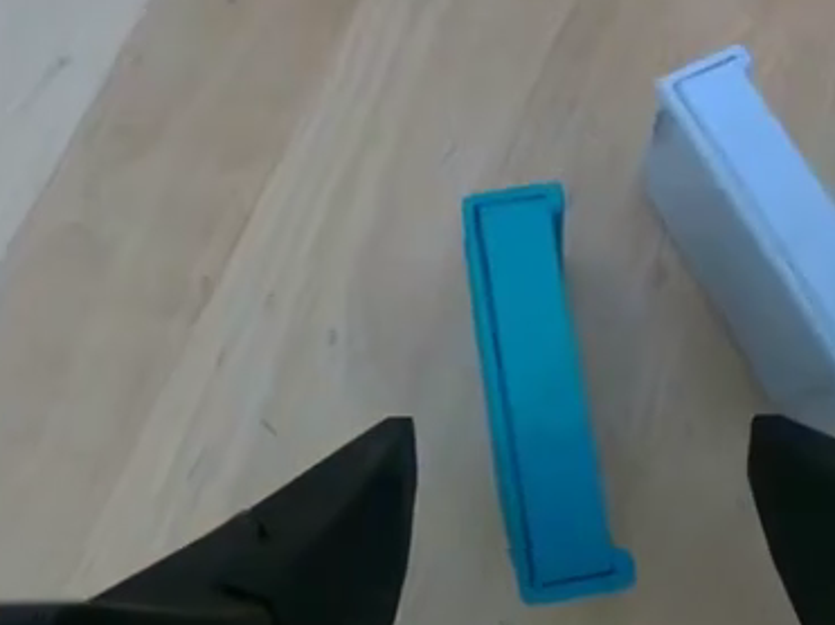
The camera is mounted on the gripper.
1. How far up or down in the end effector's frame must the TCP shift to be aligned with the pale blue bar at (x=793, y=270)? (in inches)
1.0 inches up
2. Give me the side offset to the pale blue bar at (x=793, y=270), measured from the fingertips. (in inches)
1.2 inches to the right
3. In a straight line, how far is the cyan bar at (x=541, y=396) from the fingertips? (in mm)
10 millimetres
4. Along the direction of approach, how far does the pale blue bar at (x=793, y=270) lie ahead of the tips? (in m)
0.006 metres
